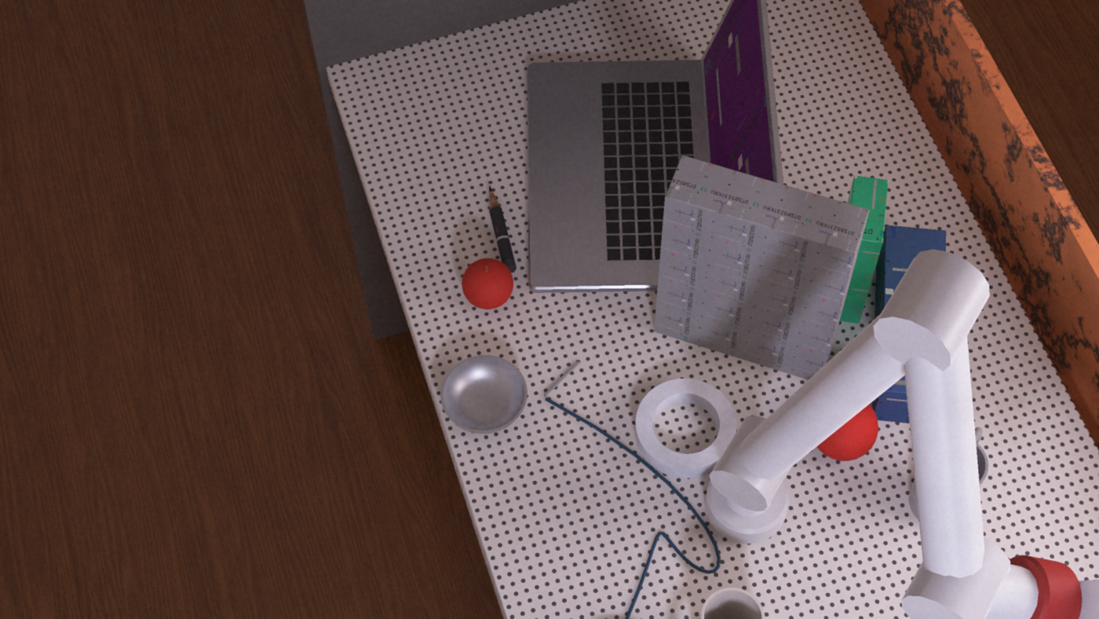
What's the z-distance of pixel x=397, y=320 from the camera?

2.83 m

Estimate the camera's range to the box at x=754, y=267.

1.84 m

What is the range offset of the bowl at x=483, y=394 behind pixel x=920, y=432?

0.55 m

